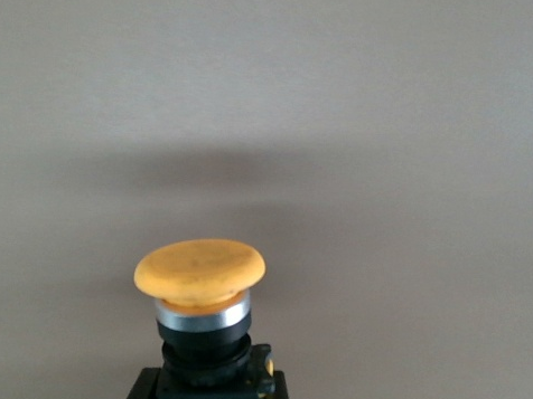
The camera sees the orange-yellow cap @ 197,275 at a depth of 5.0 inches.
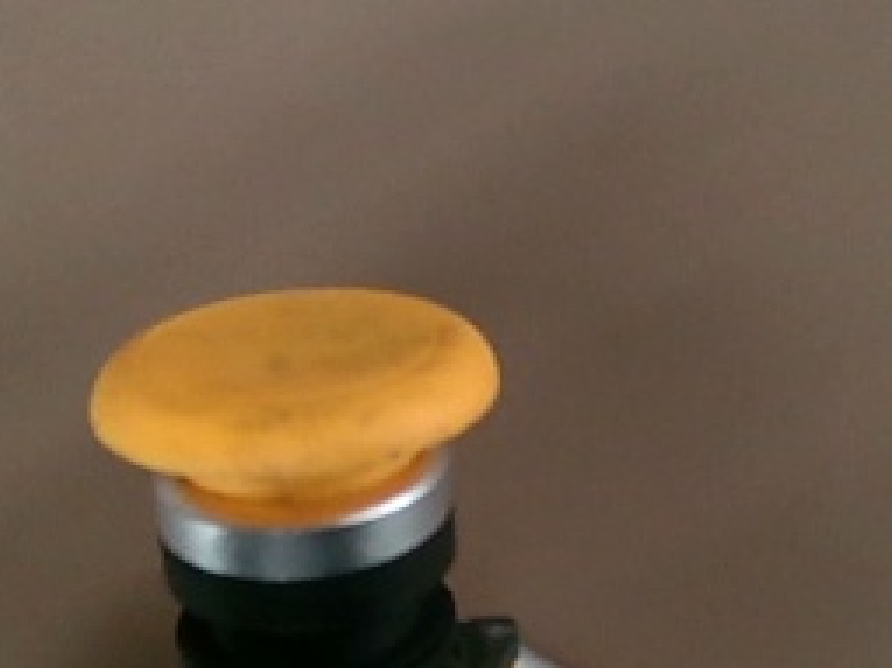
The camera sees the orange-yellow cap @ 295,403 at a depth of 5.1 inches.
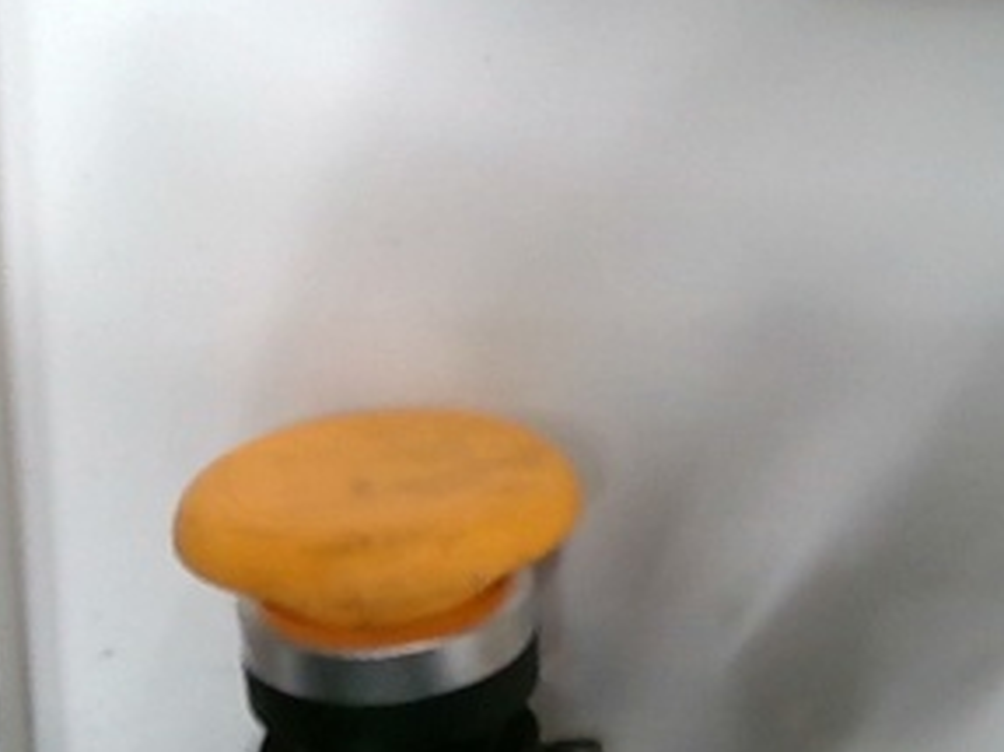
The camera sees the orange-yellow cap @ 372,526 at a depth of 5.1 inches.
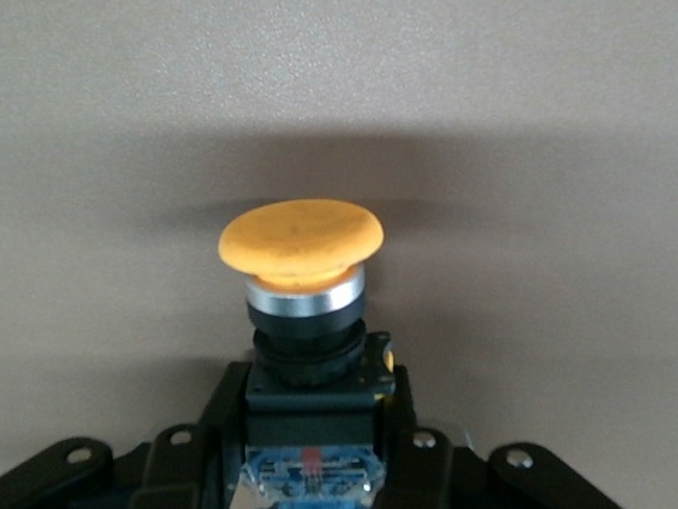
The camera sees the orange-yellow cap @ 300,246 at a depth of 4.9 inches.
